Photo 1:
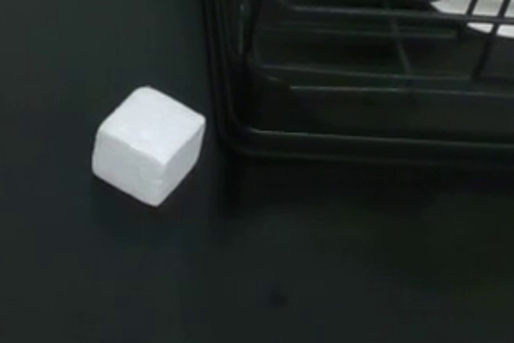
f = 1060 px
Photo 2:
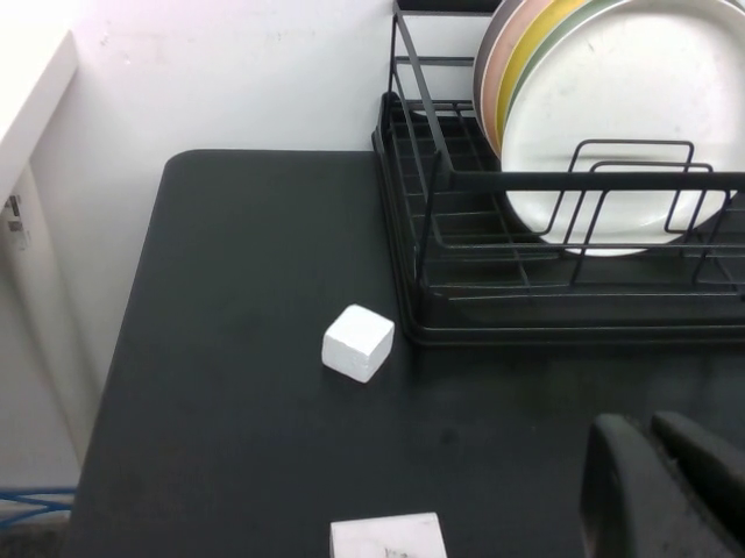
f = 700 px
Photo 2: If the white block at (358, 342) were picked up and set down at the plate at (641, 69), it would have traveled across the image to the right.
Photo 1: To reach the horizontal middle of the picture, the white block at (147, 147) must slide right.
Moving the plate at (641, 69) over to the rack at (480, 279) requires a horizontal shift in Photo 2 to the left.
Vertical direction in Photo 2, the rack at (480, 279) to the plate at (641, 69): up.
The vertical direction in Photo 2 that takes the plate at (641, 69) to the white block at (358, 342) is down.
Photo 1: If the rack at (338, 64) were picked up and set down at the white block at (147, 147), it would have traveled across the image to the left.
